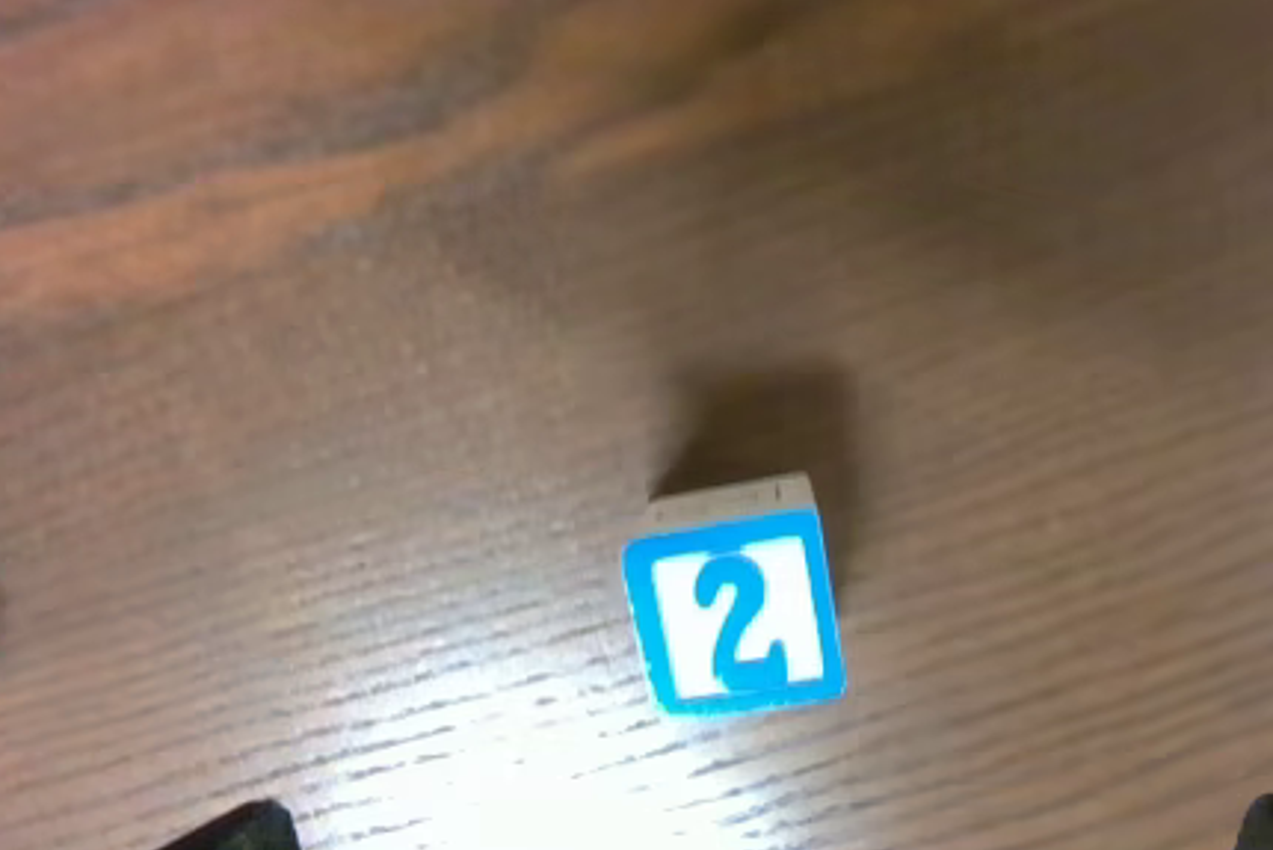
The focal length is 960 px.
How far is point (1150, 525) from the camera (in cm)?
16.9
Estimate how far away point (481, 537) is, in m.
0.17
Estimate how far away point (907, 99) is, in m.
0.15
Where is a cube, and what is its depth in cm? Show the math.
Location: (726, 561)
Opposite edges: (633, 616), (829, 584)
Apparent size = √((829 - 633)² + (616 - 584)²) = 199 px
True size ≈ 2.9 cm
Depth = focal length · true size / apparent size = 960 · 2.9 / 199 = 14.0 cm
